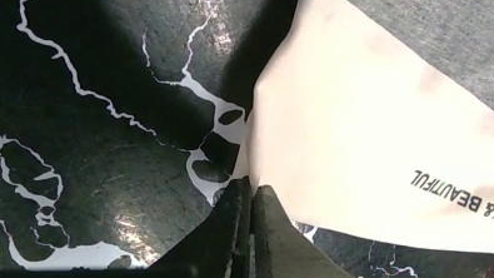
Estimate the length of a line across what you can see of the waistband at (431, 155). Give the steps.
Physical size ≈ 7.1 cm
Endpoints: (375, 239), (473, 95)
Apparent size = √((473 − 375)² + (239 − 95)²) = 174 px
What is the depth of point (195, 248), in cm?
9.0
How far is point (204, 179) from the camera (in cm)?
15.2
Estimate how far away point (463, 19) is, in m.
0.16
